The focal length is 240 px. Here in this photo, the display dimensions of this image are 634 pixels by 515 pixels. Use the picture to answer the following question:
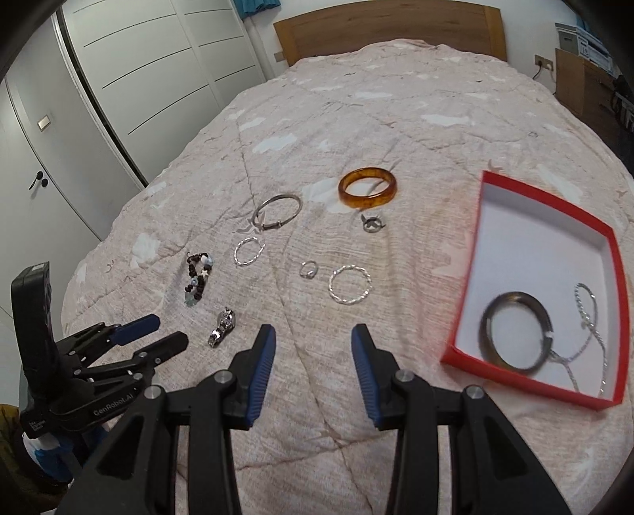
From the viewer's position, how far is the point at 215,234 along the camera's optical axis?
0.316m

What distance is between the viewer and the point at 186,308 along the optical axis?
26.7 centimetres

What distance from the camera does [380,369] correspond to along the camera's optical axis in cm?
8.3

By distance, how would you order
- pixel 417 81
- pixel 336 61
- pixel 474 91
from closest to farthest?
pixel 474 91 → pixel 417 81 → pixel 336 61

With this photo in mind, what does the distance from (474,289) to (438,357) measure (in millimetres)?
70

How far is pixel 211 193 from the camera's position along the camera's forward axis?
0.390 meters

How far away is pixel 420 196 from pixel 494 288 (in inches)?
5.38

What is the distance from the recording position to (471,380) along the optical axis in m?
0.135

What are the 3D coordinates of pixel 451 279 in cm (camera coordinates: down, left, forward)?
(1.1, -12.0, 18.8)

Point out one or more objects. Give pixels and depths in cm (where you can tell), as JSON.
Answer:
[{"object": "silver chain", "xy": [586, 337]}, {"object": "red box", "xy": [491, 221], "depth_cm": 21.0}, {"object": "dark bangle", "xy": [515, 330]}]

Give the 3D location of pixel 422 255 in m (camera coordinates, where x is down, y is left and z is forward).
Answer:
(-0.011, -0.101, 0.210)

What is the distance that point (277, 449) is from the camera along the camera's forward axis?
0.499 ft

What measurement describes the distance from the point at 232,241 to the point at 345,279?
6.26 inches

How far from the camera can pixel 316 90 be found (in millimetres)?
716

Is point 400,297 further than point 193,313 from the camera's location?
No

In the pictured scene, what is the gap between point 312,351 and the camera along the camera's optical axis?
192 mm

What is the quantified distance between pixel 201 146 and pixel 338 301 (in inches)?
28.05

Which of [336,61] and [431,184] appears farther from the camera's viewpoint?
[336,61]
